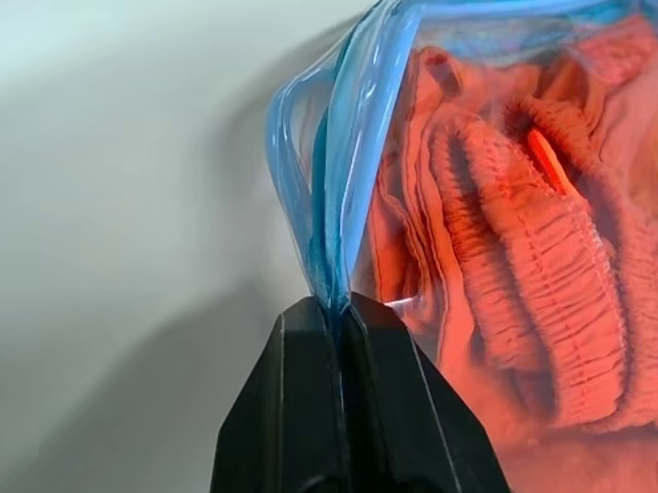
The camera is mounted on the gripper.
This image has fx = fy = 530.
pixel 441,425 vs pixel 380,227 nearer camera:
Pixel 441,425
closest between pixel 629,144 and pixel 505,149:
Pixel 505,149
pixel 441,425–pixel 505,149 distance:
9.3 cm
measured depth of pixel 206,190:
14.0 cm
